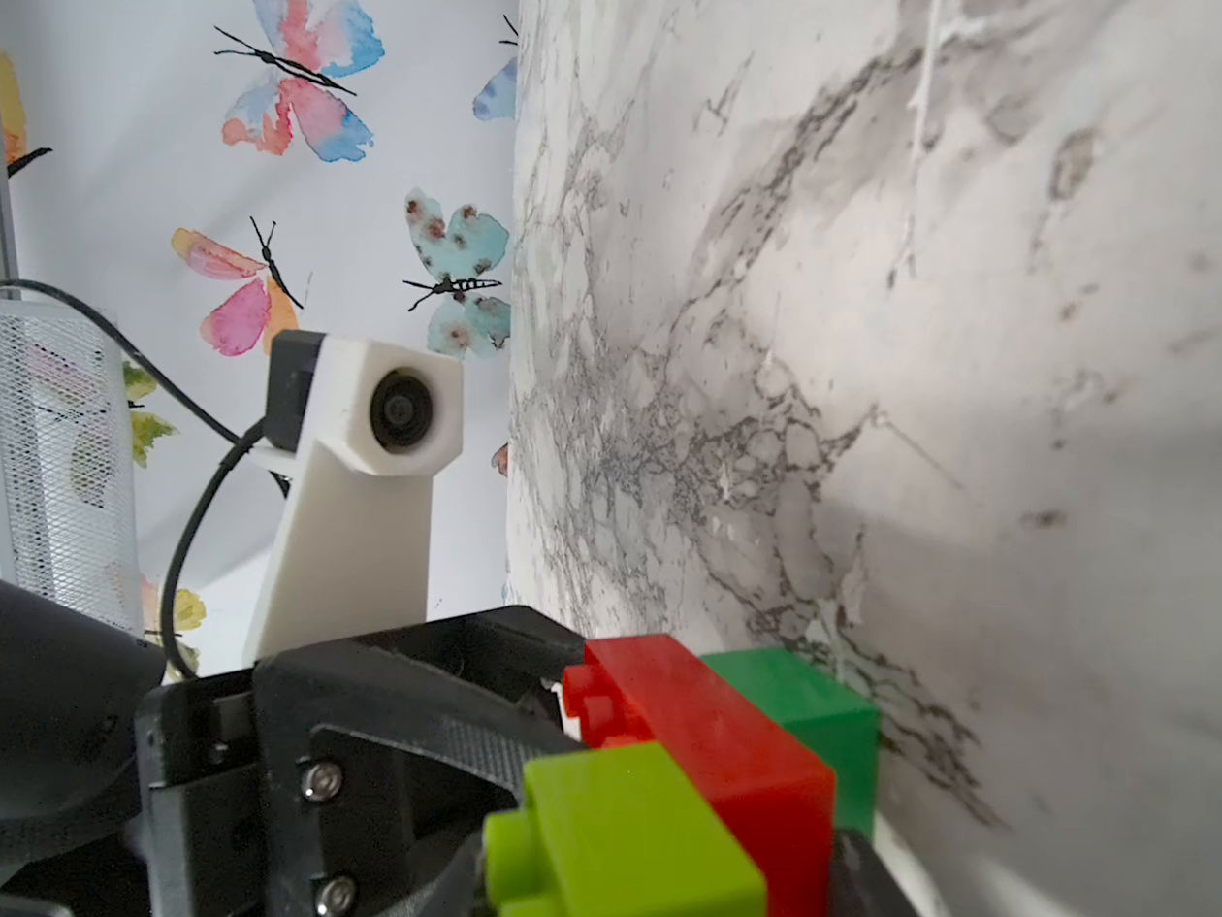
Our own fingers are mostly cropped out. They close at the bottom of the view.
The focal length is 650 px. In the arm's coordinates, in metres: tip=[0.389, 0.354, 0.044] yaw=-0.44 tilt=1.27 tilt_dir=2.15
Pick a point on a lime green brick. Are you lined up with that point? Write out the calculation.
Lime green brick: at (627, 892)
Spot straight below the gripper: (851, 841)
Offset right in the picture ≈ 0.028 m, after correcting for the viewing angle (in raw pixels, the point is left of the landing spot)
Offset up in the picture ≈ 0.013 m, after correcting for the viewing angle (in raw pixels, the point is below the landing spot)
Picture right, in the arm's axes = (cos(yaw), sin(yaw)) = (cos(-0.44), sin(-0.44)) = (0.905, -0.426)
Picture up, in the arm's axes = (-sin(yaw), cos(yaw)) = (0.426, 0.905)
Move = offset right * picture right + offset up * picture up = 0.028 * (0.905, -0.426) + 0.013 * (0.426, 0.905) = (0.031, 0.000) m
New position = tip + move = (0.389, 0.354) + (0.031, 0.000) = (0.420, 0.354) m
Length of the move = sqrt(0.031^2 + 0.000^2) = 0.031 m
Lined up (within 0.02 m)? 0.031 >= 0.02, so no
